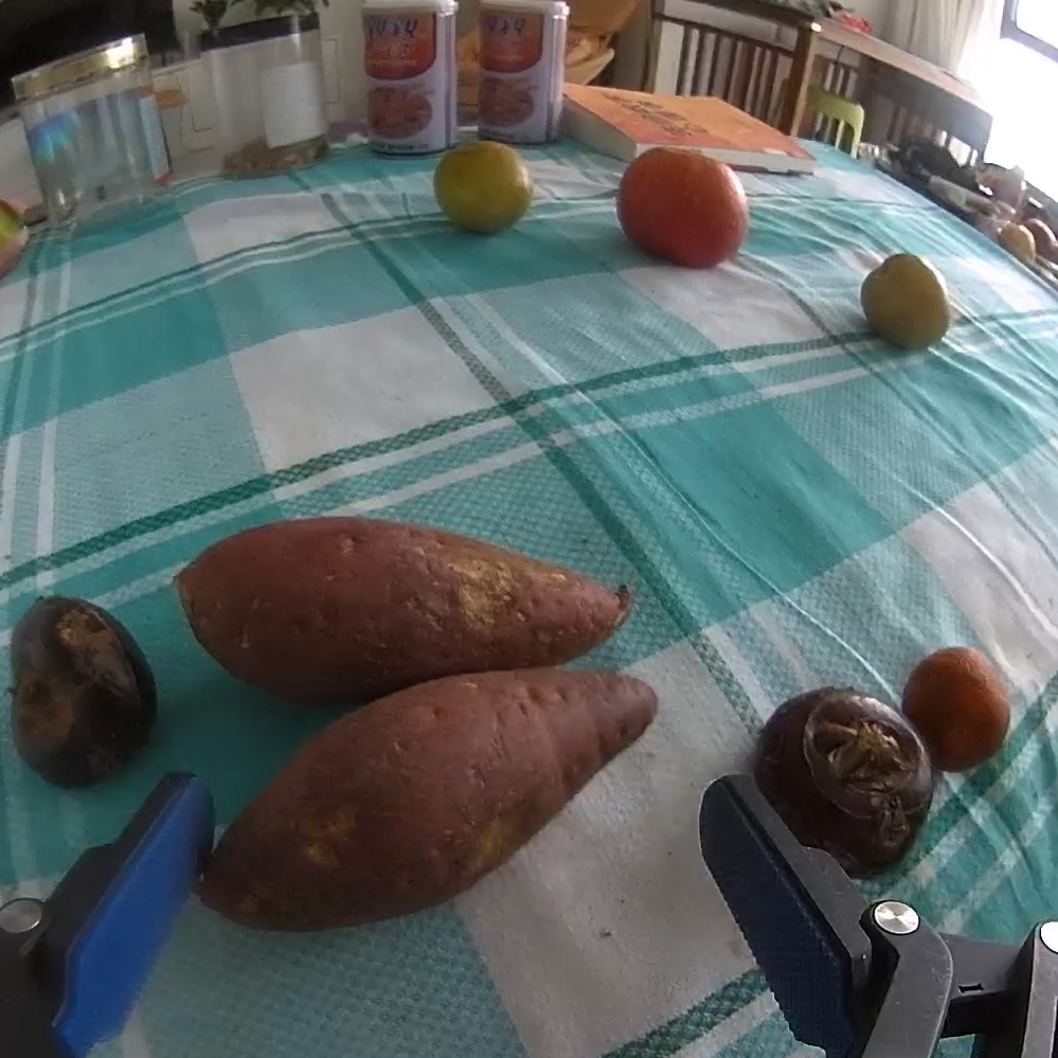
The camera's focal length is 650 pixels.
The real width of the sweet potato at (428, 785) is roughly 3.4 cm.
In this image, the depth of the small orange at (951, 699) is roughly 12.2 cm.
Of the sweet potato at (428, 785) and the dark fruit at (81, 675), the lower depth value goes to the sweet potato.
